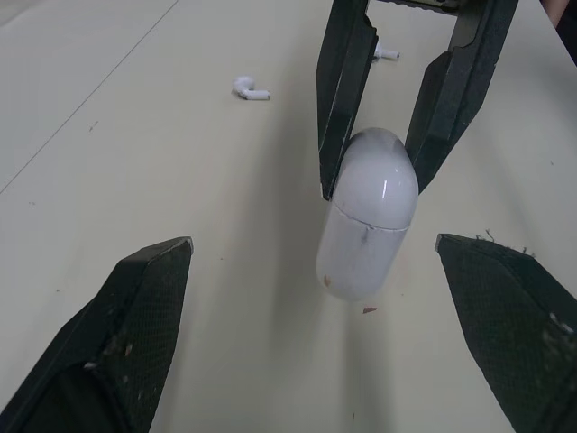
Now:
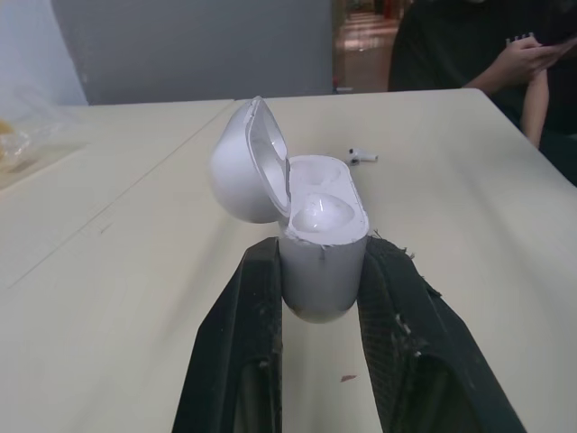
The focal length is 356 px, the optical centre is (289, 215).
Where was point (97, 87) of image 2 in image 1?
out of view
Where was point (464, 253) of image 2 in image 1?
[475, 181]
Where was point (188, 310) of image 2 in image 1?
[203, 226]
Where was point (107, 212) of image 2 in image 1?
[99, 103]
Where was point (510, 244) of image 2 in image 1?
[520, 175]
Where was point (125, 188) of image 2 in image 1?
[114, 72]
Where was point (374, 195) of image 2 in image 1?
[390, 105]
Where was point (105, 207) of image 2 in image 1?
[95, 97]
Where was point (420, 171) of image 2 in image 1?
hidden
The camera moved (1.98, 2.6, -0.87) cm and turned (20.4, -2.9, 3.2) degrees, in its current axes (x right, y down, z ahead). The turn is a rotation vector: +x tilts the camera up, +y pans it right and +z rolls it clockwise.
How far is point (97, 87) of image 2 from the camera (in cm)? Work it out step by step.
Same point in image 1: out of view, so can't triangulate
Estimated depth ≈ 72.7 cm
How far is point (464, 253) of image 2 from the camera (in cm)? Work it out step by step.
Same point in image 1: (475, 181)
Lens distortion: small
Corrected for the turn = (475, 181) rotated by (-20.4, 2.9, -3.2) degrees = (505, 299)
Parallax in y = 299 − 253 = 46 px
Pixels from centre = 299 − 215 = 84 px
Depth = (focal length × move down − pixels from centre × move ahead) / parallax = (356 × 2.6 − 84 × (-0.87)) / 46 = (925.6 − (-73.08)) / 46 = 998.68 / 46 = 21.7 cm
